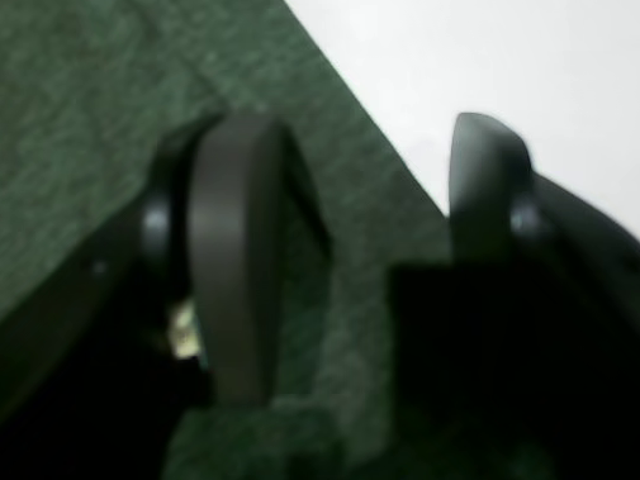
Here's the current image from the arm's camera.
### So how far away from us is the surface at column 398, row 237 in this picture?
around 4.3 inches

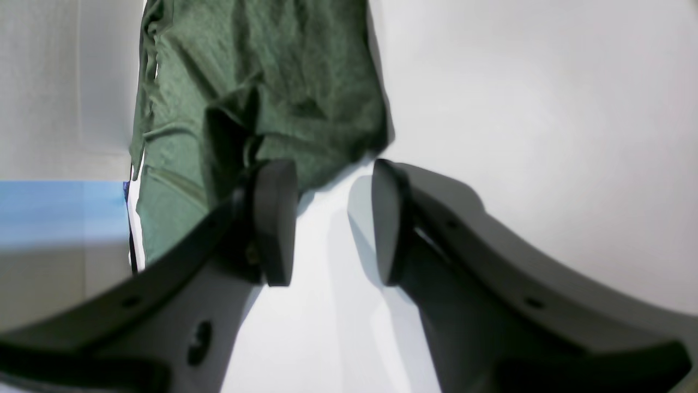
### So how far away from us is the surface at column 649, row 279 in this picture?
around 2.6 inches

